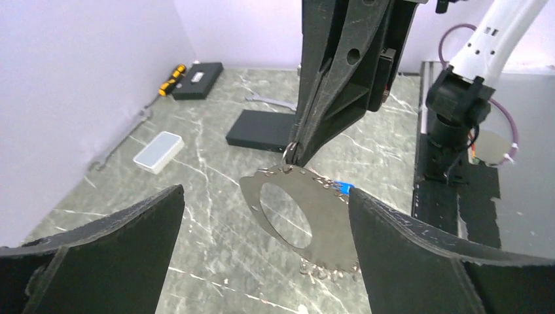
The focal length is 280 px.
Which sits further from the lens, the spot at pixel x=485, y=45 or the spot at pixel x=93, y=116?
The spot at pixel x=93, y=116.

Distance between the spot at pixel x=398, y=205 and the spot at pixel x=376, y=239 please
40.6 centimeters.

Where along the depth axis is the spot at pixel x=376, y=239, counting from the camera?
10.7 centimeters.

